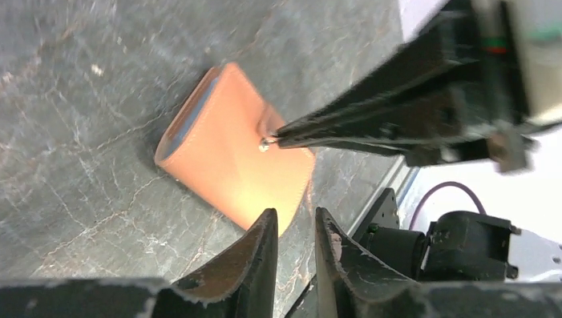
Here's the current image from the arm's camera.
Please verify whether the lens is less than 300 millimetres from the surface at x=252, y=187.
yes
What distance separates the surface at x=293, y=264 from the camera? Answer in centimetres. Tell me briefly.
In camera coordinates, the surface at x=293, y=264 has a depth of 29.7 centimetres.
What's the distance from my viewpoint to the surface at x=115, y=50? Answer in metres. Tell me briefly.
The surface at x=115, y=50 appears at a camera distance of 0.179 metres.
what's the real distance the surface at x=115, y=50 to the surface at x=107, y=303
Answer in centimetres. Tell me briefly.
The real-world distance between the surface at x=115, y=50 and the surface at x=107, y=303 is approximately 17.4 centimetres.
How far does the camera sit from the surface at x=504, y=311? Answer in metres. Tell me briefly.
Looking through the camera, the surface at x=504, y=311 is about 0.030 metres away.
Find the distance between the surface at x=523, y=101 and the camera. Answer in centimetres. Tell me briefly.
In this image, the depth of the surface at x=523, y=101 is roughly 12.8 centimetres.
